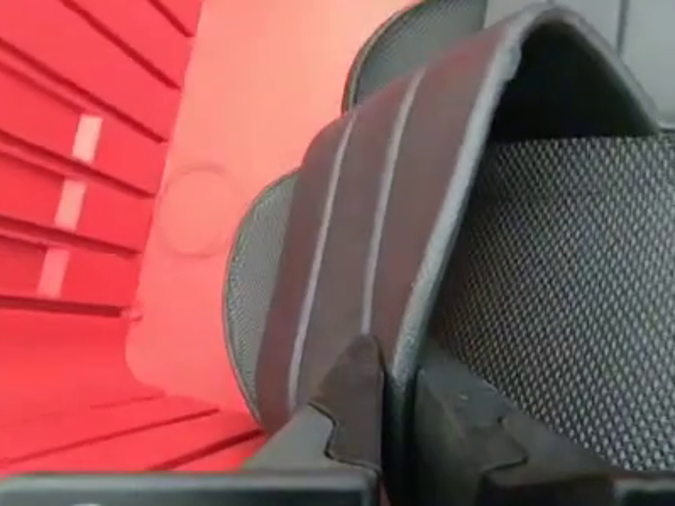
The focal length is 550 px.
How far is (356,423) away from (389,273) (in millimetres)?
43

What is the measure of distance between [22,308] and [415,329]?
192 mm

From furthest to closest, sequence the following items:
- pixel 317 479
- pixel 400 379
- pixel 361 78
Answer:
pixel 361 78 > pixel 400 379 > pixel 317 479

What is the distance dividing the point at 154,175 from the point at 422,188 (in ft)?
0.67

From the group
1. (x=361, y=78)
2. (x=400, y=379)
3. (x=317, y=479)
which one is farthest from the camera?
(x=361, y=78)

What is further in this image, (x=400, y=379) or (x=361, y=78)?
(x=361, y=78)

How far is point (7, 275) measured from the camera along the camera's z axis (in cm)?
21.5

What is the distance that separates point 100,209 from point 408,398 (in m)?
0.21

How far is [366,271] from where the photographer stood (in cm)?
11.5

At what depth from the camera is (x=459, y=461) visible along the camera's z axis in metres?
0.06

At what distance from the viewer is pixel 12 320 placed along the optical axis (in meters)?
0.22

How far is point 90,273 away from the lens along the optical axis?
0.25 metres

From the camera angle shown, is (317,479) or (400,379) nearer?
(317,479)

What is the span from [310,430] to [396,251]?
0.05 meters

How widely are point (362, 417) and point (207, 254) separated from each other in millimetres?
208

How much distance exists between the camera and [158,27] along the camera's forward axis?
273 mm

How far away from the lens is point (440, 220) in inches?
3.79

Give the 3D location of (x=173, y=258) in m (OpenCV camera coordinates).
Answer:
(-0.081, 0.003, 0.270)

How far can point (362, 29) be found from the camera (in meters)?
0.27

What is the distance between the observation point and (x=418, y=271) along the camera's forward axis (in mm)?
96

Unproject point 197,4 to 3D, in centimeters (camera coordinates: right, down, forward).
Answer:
(-7.3, -13.0, 28.5)

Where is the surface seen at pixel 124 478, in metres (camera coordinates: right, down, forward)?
(-0.013, 0.014, 0.034)
